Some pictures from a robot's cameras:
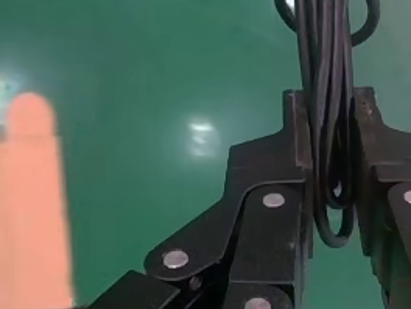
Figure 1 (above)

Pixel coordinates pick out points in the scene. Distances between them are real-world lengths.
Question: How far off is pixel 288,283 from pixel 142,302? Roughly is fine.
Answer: about 2 cm

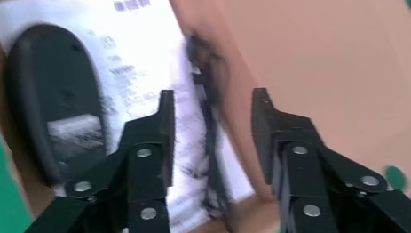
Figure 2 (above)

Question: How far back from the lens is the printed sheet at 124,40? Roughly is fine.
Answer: about 32 cm

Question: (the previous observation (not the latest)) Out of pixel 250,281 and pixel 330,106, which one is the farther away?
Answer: pixel 330,106

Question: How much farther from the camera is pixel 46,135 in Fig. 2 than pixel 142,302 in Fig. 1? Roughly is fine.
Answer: 15 cm

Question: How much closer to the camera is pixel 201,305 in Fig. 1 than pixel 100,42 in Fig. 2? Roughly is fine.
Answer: 21 cm

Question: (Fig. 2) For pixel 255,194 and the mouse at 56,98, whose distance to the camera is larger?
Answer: pixel 255,194

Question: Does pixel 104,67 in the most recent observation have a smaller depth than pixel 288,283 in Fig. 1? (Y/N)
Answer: N

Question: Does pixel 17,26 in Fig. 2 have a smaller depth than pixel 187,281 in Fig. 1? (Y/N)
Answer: N

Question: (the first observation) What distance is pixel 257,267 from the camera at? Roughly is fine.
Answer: about 10 cm

